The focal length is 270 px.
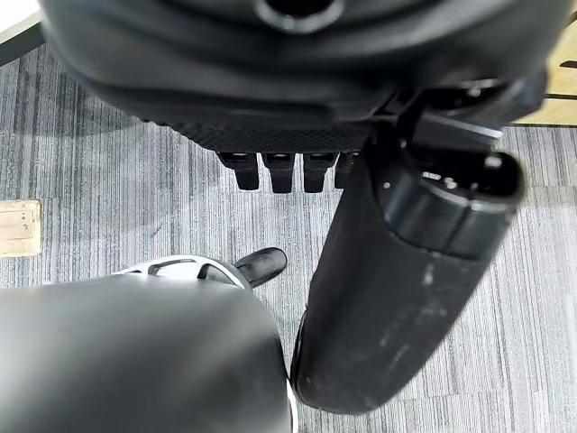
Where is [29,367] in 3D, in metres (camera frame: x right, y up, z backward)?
(-0.065, -0.034, -0.064)

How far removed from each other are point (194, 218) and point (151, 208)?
3.54 inches

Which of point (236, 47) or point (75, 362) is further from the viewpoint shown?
point (75, 362)

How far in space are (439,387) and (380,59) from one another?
2.471 feet

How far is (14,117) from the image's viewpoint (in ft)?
1.871

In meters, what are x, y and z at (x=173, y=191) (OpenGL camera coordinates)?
(-0.279, 0.076, -0.599)

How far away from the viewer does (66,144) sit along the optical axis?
57.9 cm

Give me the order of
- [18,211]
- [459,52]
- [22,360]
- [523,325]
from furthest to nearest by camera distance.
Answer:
[523,325] > [18,211] > [22,360] > [459,52]

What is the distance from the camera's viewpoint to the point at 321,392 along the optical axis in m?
0.085

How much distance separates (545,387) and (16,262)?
1202 millimetres

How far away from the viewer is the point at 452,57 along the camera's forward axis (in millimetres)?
42

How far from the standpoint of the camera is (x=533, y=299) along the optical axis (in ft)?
2.189

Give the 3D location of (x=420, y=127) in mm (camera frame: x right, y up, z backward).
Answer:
(21, 17, -48)

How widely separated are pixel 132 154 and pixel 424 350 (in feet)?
2.264

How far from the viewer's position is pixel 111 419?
6.4 cm

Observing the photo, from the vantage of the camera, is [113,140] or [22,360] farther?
[113,140]

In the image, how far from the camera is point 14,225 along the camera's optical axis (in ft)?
1.797

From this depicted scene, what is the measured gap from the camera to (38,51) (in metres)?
0.592

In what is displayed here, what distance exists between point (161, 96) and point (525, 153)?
914 mm

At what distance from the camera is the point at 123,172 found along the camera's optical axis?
59.0 cm

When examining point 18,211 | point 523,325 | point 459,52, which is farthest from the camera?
point 523,325

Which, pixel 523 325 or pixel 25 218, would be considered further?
pixel 523 325

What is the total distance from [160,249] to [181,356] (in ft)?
1.815
